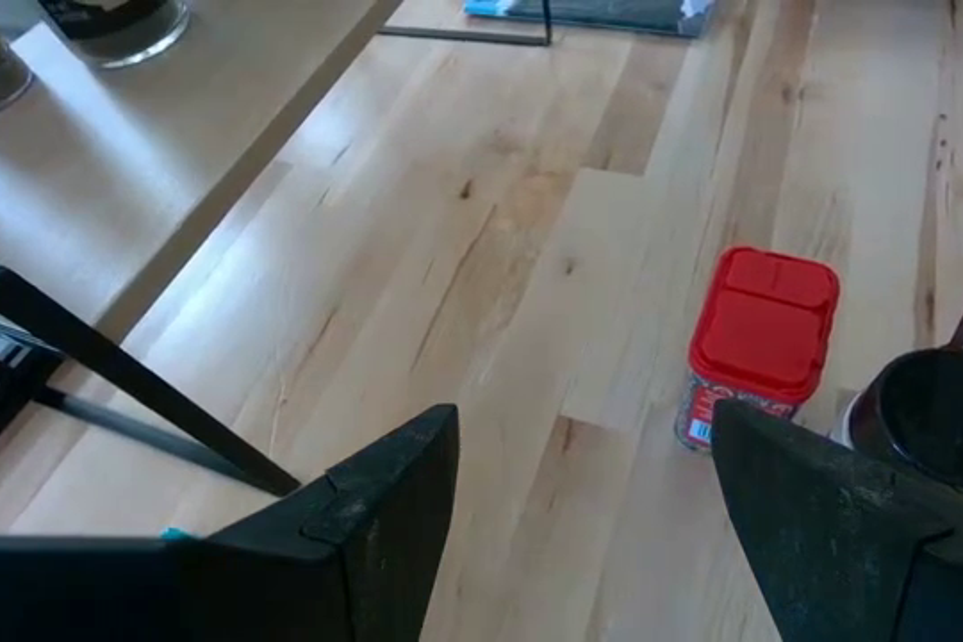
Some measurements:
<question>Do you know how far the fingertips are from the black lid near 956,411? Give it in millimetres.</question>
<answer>127 mm from the fingertips.</answer>
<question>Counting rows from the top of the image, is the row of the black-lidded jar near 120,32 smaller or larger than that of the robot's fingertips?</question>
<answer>The row number is smaller for the black-lidded jar near 120,32.</answer>
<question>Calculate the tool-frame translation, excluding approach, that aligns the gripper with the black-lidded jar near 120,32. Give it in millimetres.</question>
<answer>Go 198 mm to the left and 93 mm up.</answer>
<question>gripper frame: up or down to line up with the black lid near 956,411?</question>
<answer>To aim directly at the black lid near 956,411, the end effector must shift, in its own frame, down.</answer>
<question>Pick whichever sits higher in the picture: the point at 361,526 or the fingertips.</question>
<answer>The fingertips are higher in the picture.</answer>
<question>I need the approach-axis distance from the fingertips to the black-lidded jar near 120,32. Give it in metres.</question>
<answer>0.20 m forward.</answer>
